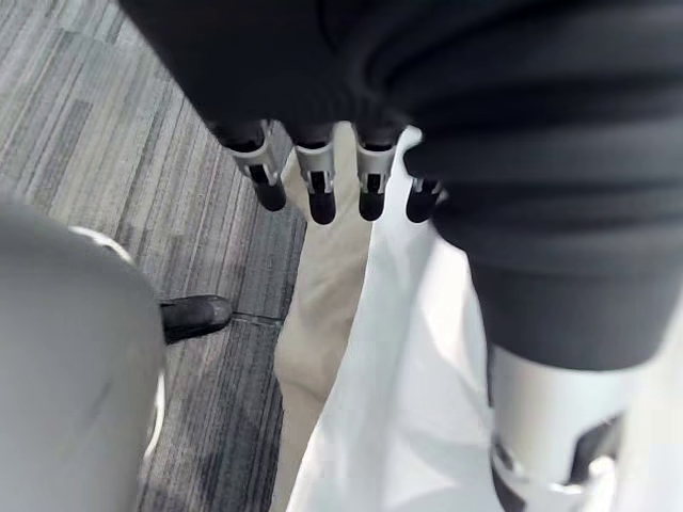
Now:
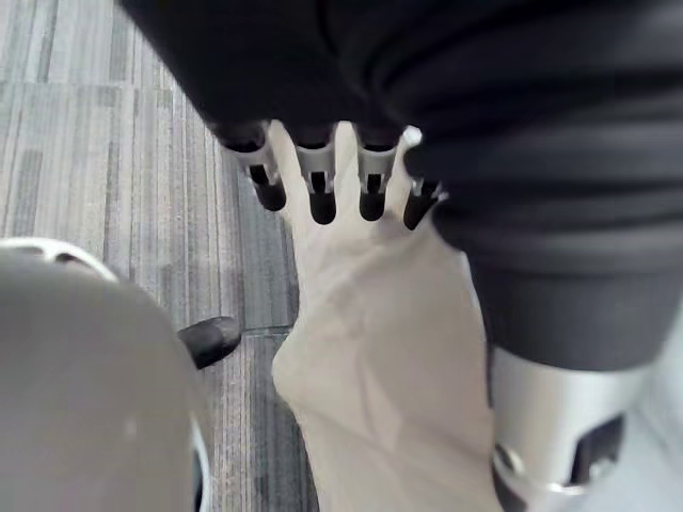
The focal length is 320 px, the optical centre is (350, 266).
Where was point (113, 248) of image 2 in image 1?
[134, 206]
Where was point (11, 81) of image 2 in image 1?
[82, 33]
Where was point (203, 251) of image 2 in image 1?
[215, 231]
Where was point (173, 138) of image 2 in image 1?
hidden
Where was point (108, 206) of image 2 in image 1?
[139, 168]
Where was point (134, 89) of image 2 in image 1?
hidden
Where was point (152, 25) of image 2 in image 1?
on the gripper
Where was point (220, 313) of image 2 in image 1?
[216, 292]
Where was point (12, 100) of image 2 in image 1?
[76, 50]
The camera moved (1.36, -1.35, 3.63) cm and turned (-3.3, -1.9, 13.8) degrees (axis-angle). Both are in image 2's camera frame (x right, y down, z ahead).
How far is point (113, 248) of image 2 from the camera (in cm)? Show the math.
Match in image 1: (134, 206)
Lens distortion: small
Without the rotation = (134, 206) rotated by (3.3, 1.9, -13.8) degrees = (137, 240)
Parallax in x = 137 − 113 = 24 px
Pixels from centre = 137 − 350 = -213 px
Depth = (focal length × move right − pixels from centre × move ahead) ÷ parallax = (320 × 1.36 − (-213) × 3.63) ÷ 24 = (435.2 − (-773.19)) ÷ 24 = 1208.39 ÷ 24 = 50.3 cm
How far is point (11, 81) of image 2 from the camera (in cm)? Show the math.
Match in image 1: (82, 33)
Lens distortion: too large to triangulate
Depth ≈ 51.1 cm
